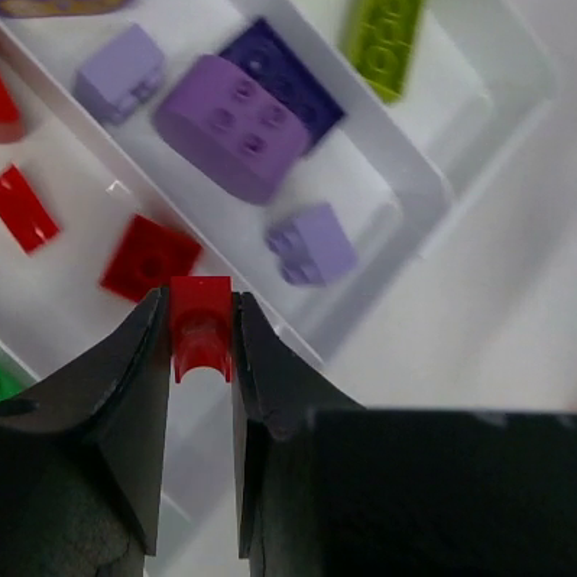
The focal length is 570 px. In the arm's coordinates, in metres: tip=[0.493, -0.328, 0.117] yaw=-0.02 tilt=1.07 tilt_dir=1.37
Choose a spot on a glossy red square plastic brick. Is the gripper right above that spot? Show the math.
Glossy red square plastic brick: pixel (155, 252)
Going straight down, the gripper lands at: (202, 300)
Gap right in the picture ≈ 0.002 m
Gap up in the picture ≈ 0.022 m
Picture right, in the arm's axes = (cos(yaw), sin(yaw)) = (cos(-0.02), sin(-0.02)) = (1.000, -0.020)
Picture up, in the arm's axes = (-sin(yaw), cos(yaw)) = (0.020, 1.000)
Move = gap right * picture right + gap up * picture up = 0.002 * (1.000, -0.020) + 0.022 * (0.020, 1.000) = (0.002, 0.022) m
Target = tip + move = (0.493, -0.328) + (0.002, 0.022) = (0.495, -0.306) m
Distance to move = sqrt(0.002^2 + 0.022^2) = 0.022 m
Lined up (within 0.02 m)? 0.022 >= 0.02, so no
